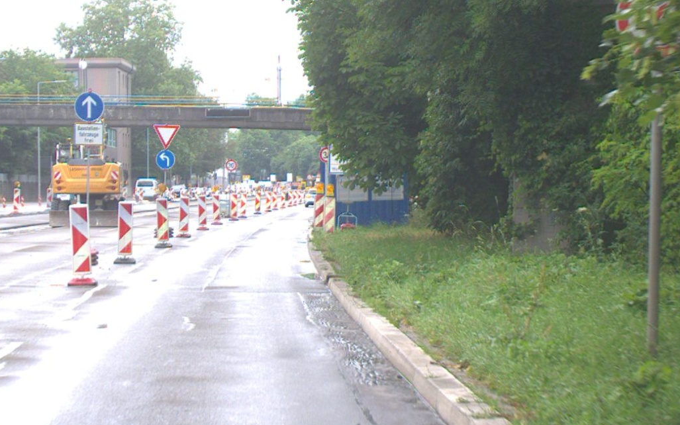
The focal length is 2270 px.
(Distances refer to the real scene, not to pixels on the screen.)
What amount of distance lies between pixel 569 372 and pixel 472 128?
24.4 metres

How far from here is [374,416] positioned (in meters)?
15.0

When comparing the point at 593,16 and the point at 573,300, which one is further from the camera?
the point at 593,16

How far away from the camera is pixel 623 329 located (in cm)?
1706

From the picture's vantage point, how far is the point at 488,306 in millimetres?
22253

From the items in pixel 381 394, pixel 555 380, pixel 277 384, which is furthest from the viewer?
pixel 277 384

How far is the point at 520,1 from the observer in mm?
31498

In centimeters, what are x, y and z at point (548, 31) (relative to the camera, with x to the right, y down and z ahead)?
(304, -263, 3331)

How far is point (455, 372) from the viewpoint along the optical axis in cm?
1714

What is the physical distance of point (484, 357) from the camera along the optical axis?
17.7 m

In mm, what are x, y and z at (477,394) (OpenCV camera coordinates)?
(923, 1220, 15332)

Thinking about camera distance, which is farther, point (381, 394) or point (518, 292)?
point (518, 292)

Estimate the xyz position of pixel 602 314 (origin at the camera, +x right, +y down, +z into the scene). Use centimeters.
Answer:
(221, 85, 1926)

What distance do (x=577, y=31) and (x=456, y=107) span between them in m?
6.53

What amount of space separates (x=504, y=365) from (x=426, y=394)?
0.64m

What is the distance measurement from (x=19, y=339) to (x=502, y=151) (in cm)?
2097

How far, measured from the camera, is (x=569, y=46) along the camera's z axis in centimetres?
3357

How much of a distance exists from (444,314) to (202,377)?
5091 millimetres

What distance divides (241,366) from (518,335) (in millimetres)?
2538

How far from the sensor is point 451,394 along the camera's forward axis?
1602cm

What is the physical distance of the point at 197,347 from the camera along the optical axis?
2115 cm

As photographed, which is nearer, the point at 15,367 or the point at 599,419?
the point at 599,419

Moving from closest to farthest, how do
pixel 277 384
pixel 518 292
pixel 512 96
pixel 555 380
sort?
pixel 555 380 → pixel 277 384 → pixel 518 292 → pixel 512 96
